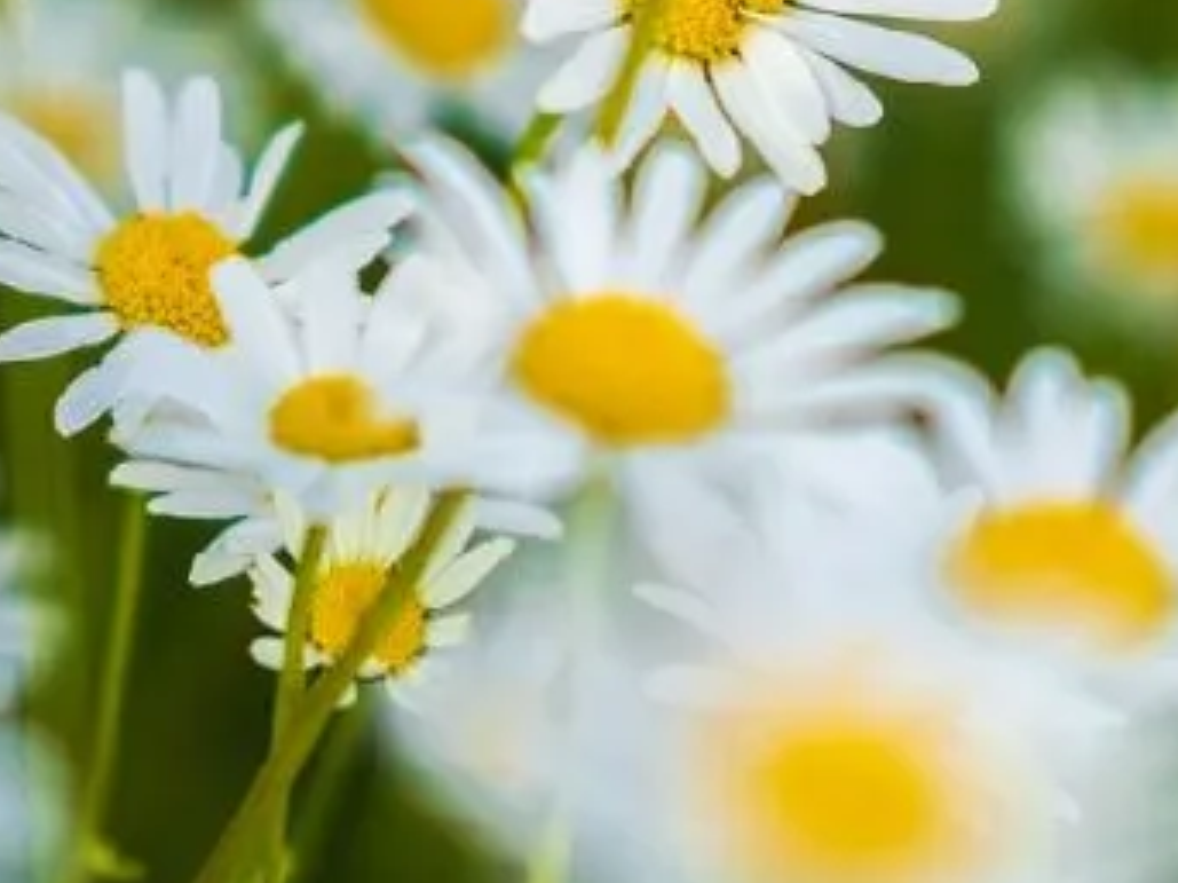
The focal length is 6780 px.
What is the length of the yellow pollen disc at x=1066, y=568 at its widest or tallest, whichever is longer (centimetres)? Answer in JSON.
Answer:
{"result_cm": 1.5}
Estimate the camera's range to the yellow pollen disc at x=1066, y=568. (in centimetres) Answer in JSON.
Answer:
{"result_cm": 46.5}
